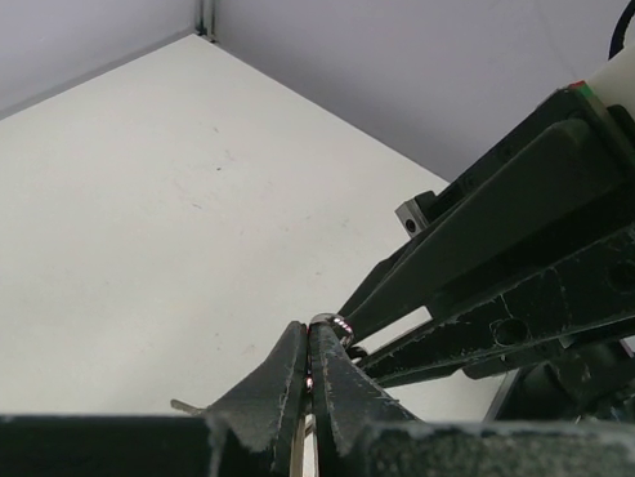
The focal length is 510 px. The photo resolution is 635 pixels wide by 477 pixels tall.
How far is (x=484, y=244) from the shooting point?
0.481 feet

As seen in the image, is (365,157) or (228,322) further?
(365,157)

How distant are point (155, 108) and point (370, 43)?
33.2cm

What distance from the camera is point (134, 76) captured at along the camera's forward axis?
0.78 metres

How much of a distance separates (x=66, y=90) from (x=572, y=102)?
29.68 inches

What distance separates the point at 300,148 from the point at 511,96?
0.30 metres

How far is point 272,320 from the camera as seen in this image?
21.54 inches

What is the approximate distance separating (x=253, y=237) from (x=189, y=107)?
0.858ft

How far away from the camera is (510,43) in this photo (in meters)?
0.65

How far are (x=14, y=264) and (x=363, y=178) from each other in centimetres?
44.9

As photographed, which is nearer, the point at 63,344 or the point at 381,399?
the point at 381,399

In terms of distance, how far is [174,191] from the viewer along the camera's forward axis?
25.36 inches

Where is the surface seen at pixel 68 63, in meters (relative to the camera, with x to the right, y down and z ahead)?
(-0.365, -0.256, 0.748)

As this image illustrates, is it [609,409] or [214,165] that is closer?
[609,409]

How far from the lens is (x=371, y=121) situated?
84.4cm

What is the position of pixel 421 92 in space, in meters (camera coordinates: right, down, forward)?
(0.154, -0.216, 0.762)

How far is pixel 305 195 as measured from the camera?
0.68 meters

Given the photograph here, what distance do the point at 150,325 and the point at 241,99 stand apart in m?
0.41

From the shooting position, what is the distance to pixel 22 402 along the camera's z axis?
443mm

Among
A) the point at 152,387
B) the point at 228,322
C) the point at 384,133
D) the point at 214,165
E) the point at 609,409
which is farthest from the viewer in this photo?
the point at 384,133

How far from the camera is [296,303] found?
1.863 ft

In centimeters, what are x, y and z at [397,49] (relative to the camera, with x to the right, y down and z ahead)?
(11.5, -27.2, 74.8)

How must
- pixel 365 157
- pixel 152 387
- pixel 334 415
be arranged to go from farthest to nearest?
pixel 365 157 → pixel 152 387 → pixel 334 415
